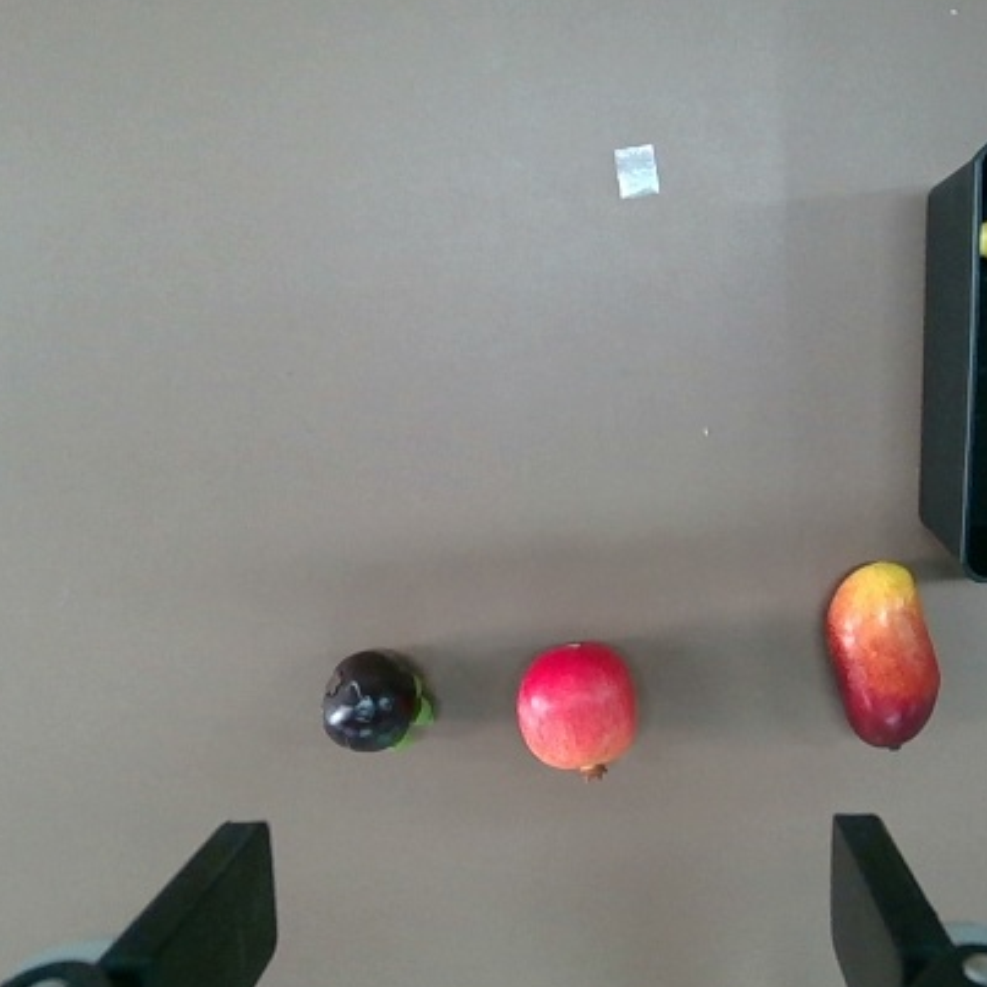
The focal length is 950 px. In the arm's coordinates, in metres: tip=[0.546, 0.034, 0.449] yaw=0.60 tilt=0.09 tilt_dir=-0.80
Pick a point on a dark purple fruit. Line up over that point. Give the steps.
Dark purple fruit: pixel (373, 704)
Spot straight below the gripper: (590, 454)
Error right in the picture ≈ -0.138 m
Error up in the picture ≈ -0.145 m
Picture right, in the arm's axes = (cos(yaw), sin(yaw)) = (cos(0.60), sin(0.60)) = (0.825, 0.565)
Picture up, in the arm's axes = (-sin(yaw), cos(yaw)) = (-0.565, 0.825)
Move = error right × picture right + error up × picture up = -0.138 × (0.825, 0.565) + (-0.145) × (-0.565, 0.825) = (-0.032, -0.198) m
Target = tip + move = (0.546, 0.034) + (-0.032, -0.198) = (0.514, -0.164) m
Length of the move = √((-0.032)² + (-0.198)²) = 0.201 m
Lined up before the move (within 0.02 m)? 0.201 ≥ 0.02, so no
